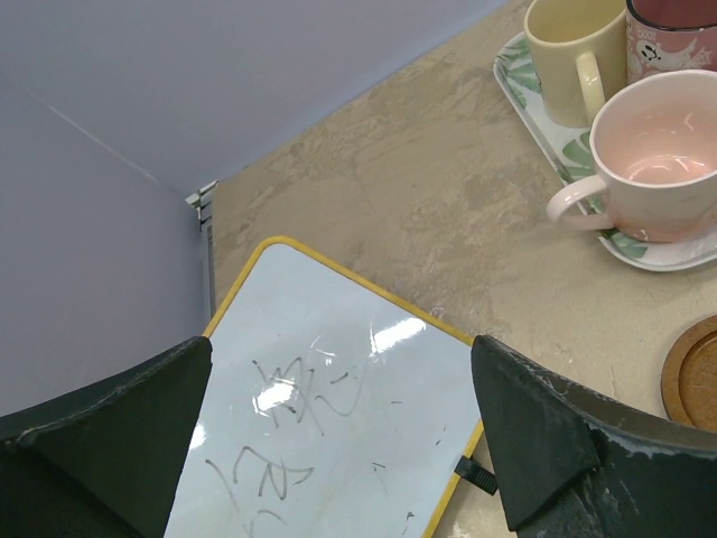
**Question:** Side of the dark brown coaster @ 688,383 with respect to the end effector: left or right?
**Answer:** right

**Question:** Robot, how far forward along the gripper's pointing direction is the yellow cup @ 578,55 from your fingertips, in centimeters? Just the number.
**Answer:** 26.0

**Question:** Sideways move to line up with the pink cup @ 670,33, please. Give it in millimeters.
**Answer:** 197 to the right

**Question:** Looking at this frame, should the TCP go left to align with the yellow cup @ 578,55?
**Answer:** no

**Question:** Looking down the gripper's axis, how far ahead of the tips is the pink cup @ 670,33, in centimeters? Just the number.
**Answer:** 20.3

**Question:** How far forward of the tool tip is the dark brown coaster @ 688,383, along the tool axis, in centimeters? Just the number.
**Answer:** 5.2

